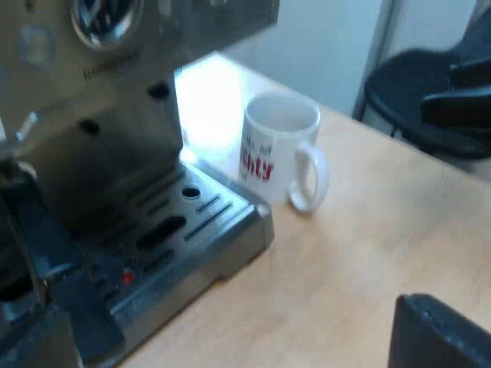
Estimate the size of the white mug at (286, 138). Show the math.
Physical span ≈ 11.5 cm
Edges: (282, 200), (290, 94)
Apparent span = √((290 − 282)² + (200 − 94)²) = 106 px
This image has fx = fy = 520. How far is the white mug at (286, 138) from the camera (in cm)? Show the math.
Distance from the camera = focal length × physical span / apparent span = 520 × 11.5 / 106 = 56.4 cm
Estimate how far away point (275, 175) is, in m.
0.555
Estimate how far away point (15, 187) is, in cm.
28.8
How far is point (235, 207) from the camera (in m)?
0.495
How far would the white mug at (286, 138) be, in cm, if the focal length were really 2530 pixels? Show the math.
Distance from the camera = focal length × physical span / apparent span = 2530 × 11.5 / 106 = 274.5 cm
